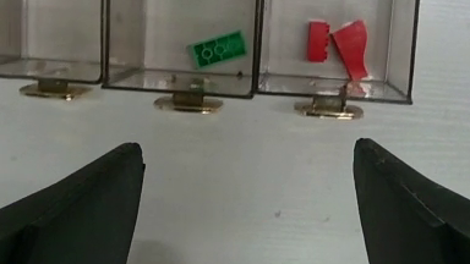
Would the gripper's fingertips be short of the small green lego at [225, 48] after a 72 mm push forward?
Yes.
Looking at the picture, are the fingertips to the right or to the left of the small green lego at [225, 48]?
Right.
